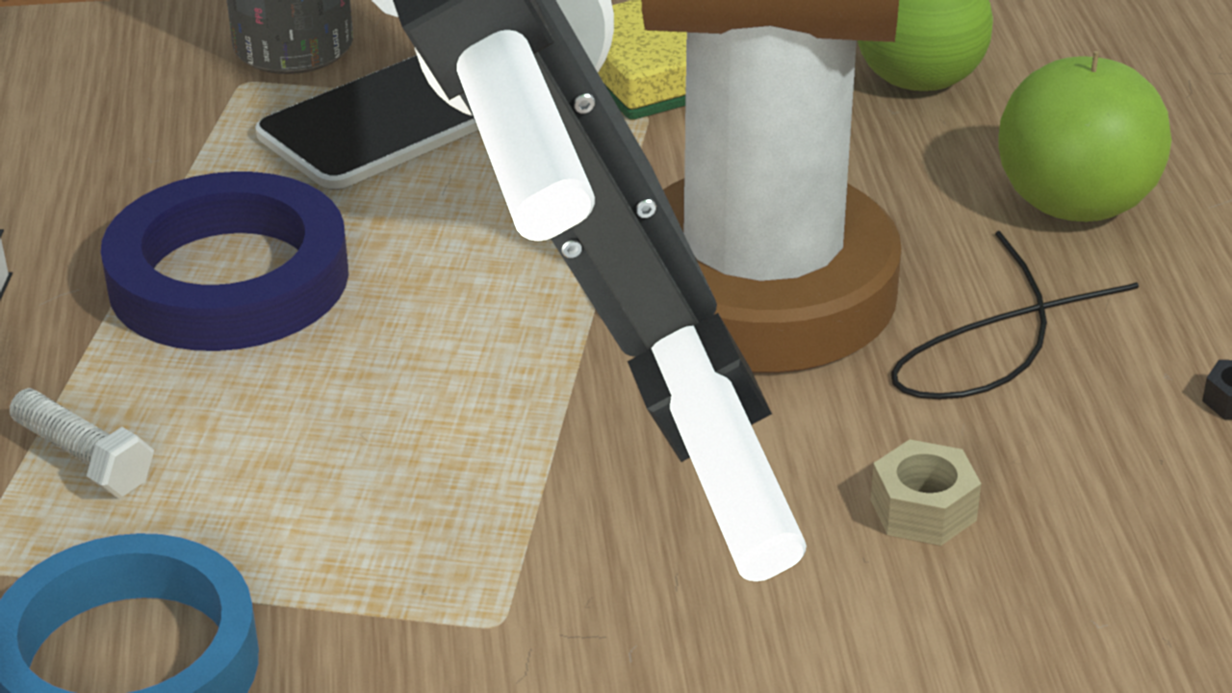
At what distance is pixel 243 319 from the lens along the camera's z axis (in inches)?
39.79

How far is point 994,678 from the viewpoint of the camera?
853 millimetres

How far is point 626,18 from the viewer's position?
1.206m

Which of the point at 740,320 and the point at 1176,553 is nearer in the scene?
the point at 1176,553

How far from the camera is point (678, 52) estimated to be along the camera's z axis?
1176 mm

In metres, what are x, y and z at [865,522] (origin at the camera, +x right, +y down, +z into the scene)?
(0.103, 0.072, 0.924)

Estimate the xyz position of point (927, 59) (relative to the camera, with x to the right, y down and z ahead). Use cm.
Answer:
(16.0, -14.8, 115.8)

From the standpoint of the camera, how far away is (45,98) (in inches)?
47.14

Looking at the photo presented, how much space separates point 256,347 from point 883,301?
284 mm

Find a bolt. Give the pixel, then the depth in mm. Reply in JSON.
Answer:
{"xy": [87, 442], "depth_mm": 940}

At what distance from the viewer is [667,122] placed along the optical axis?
1.173m

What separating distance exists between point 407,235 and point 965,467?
31.6 centimetres

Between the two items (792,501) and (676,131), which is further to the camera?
(676,131)

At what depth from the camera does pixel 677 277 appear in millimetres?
539

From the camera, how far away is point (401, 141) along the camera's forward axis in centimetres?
114.4

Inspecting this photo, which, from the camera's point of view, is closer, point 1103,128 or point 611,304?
point 611,304

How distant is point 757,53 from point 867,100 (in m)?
0.268

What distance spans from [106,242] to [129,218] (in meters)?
0.021
